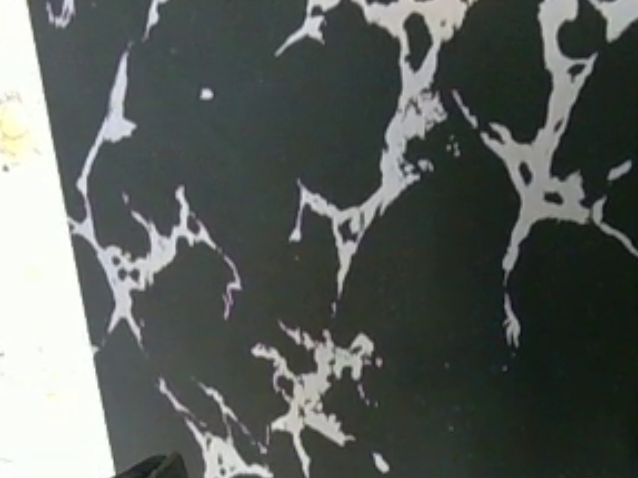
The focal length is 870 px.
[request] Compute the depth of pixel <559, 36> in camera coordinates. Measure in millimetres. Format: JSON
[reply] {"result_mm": 123}
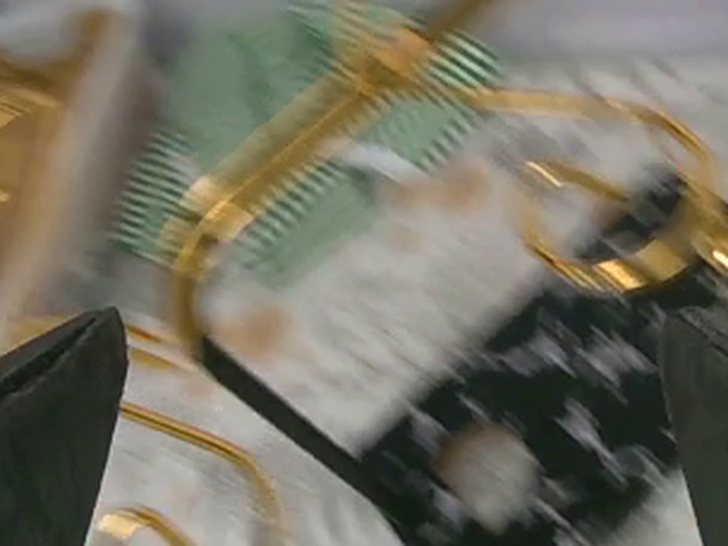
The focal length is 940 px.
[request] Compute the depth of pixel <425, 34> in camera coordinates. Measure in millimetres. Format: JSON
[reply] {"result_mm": 317}
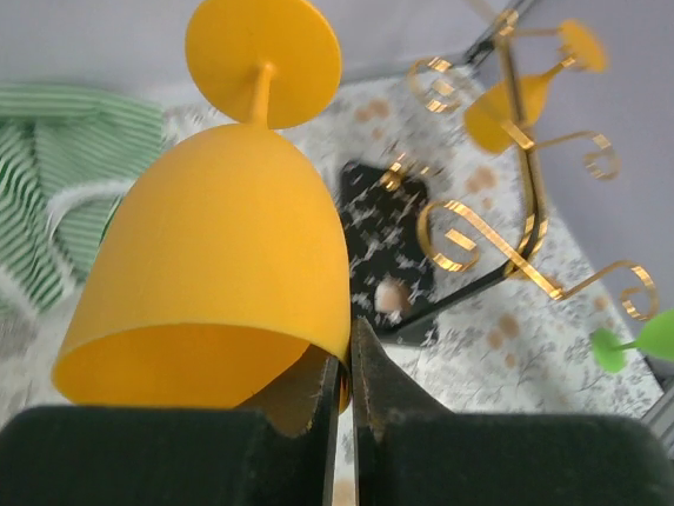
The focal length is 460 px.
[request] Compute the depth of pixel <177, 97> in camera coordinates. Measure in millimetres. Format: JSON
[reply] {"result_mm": 621}
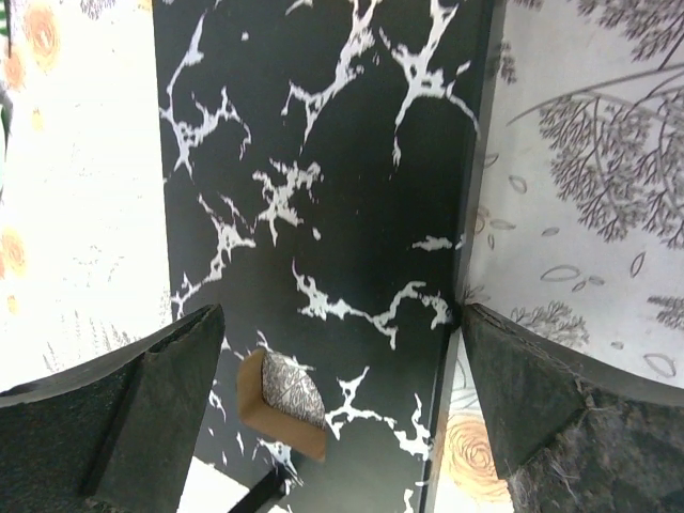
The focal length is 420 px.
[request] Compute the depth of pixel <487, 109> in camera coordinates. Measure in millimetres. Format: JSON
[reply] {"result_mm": 128}
